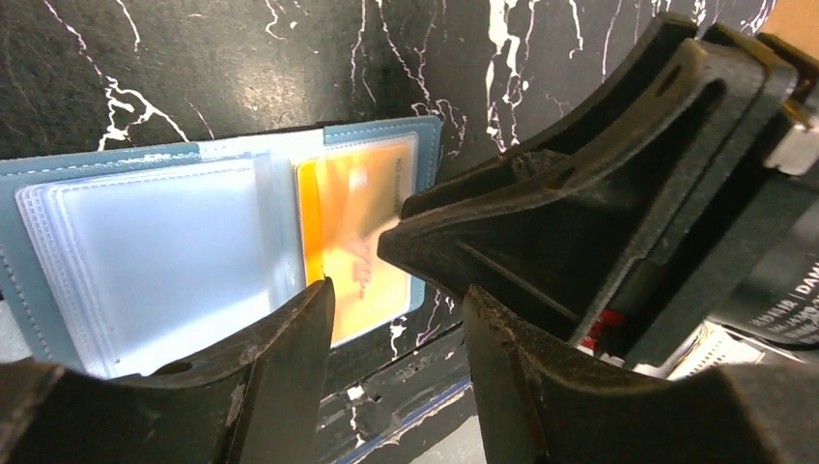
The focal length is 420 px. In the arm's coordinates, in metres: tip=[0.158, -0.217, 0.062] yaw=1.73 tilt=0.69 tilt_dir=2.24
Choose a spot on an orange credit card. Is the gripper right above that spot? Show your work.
Orange credit card: pixel (356, 183)
Where the gripper would land: (335, 231)
Offset right in the picture ~ 0.012 m
Offset up in the picture ~ 0.019 m
Picture right, in the arm's axes = (cos(yaw), sin(yaw)) = (cos(1.73), sin(1.73)) = (-0.159, 0.987)
Picture up, in the arm's axes = (-sin(yaw), cos(yaw)) = (-0.987, -0.159)
Move = offset right * picture right + offset up * picture up = 0.012 * (-0.159, 0.987) + 0.019 * (-0.987, -0.159) = (-0.021, 0.009) m
Goal = tip + move = (0.158, -0.217) + (-0.021, 0.009) = (0.137, -0.208) m
Distance to move = sqrt((-0.021)**2 + 0.009**2) = 0.023 m
Lined up (within 0.02 m)? 0.023 >= 0.02, so no
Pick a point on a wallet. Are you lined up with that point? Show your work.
Wallet: pixel (166, 239)
Where the gripper would land: (335, 231)
Offset right in the picture ~ -0.062 m
Offset up in the picture ~ 0.018 m
Picture right, in the arm's axes = (cos(yaw), sin(yaw)) = (cos(1.73), sin(1.73)) = (-0.159, 0.987)
Picture up, in the arm's axes = (-sin(yaw), cos(yaw)) = (-0.987, -0.159)
Move = offset right * picture right + offset up * picture up = -0.062 * (-0.159, 0.987) + 0.018 * (-0.987, -0.159) = (-0.008, -0.064) m
Goal = tip + move = (0.158, -0.217) + (-0.008, -0.064) = (0.150, -0.281) m
Distance to move = sqrt((-0.008)**2 + (-0.064)**2) = 0.064 m
Lined up (within 0.02 m)? 0.064 >= 0.02, so no
